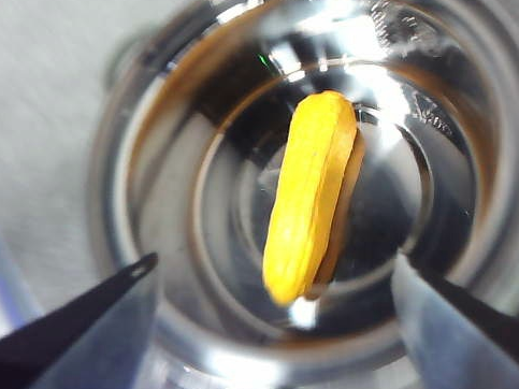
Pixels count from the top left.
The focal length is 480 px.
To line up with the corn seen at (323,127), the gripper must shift right.
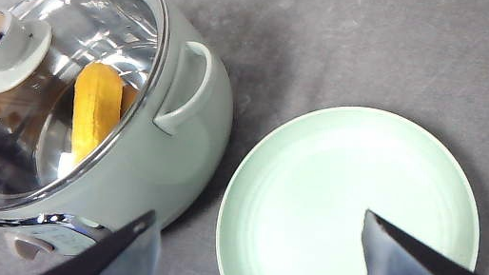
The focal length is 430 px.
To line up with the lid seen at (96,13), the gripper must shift left.
